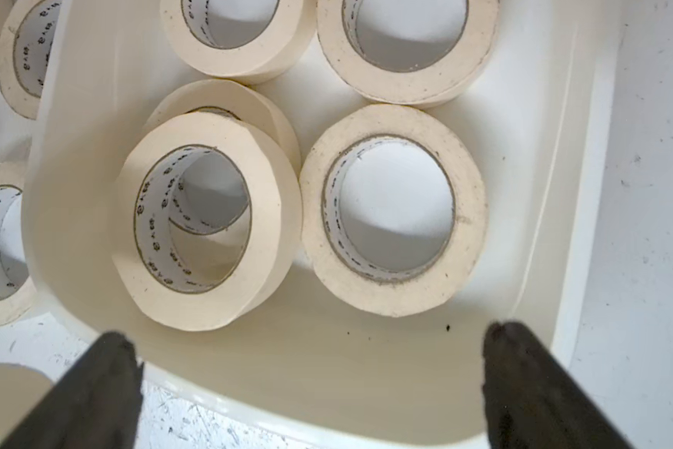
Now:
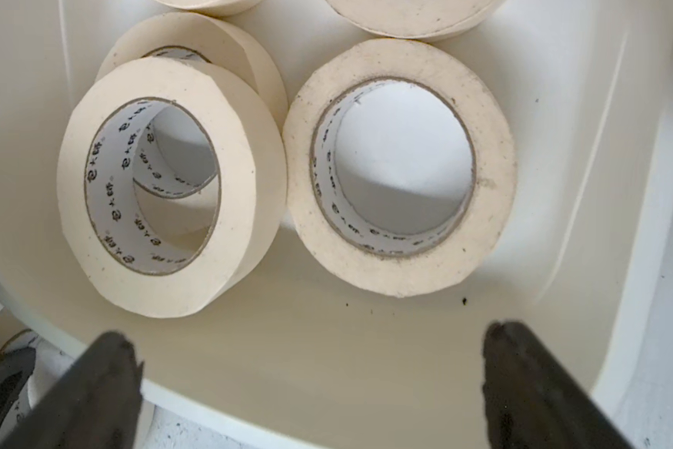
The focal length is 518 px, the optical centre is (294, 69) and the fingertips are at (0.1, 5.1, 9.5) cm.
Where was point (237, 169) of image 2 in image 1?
[266, 201]
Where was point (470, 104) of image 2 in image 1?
[450, 156]
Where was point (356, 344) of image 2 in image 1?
[357, 359]
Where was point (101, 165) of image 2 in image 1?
[147, 202]
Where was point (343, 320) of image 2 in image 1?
[344, 344]
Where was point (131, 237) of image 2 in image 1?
[168, 265]
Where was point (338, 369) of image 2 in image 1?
[342, 376]
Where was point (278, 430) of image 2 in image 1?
[294, 418]
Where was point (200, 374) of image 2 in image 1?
[227, 378]
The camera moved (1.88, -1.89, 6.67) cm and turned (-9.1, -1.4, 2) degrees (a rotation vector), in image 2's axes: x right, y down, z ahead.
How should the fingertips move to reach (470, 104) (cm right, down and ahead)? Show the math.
Same point in image 1: (450, 156)
Lens distortion: small, but non-square pixels can throw off triangulation
Depth ≈ 23.5 cm
Right of the camera = (x - centre x) * depth / focal length = (470 - 294) * 23.5 / 518 = 8.0 cm
Down from the camera = (y - centre y) * depth / focal length = (104 - 69) * 23.5 / 518 = 1.6 cm
Offset = (right, down, depth) - fingertips = (8.0, 1.6, 23.5) - (0.1, 5.1, 9.5) = (7.9, -3.5, 14.0) cm
Is that point where the fingertips would close? no
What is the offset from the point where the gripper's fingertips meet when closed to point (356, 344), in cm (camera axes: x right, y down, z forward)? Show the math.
Same point in image 1: (357, 359)
Lens distortion: small
With the camera's turn undone = (357, 359) rotated by (9.1, 1.4, -2) degrees = (373, 257)
Disparity in y = 257 - 344 = -87 px
Pixels from centre = 257 - 69 = 188 px
Depth = (focal length * move down - pixels from centre * move ahead) / disparity = (518 * (-1.89) - 188 * 6.67) / (-87) = (-979.02 - 1253.96) / (-87) = -2232.98 / (-87) = 25.7 cm
Right of the camera ≈ 3.1 cm
Down from the camera ≈ 12.7 cm
Offset = (right, down, depth) - fingertips = (3.1, 12.7, 25.7) - (0.1, 5.1, 9.5) = (3.0, 7.6, 16.2) cm
Is that point where the fingertips would close? no
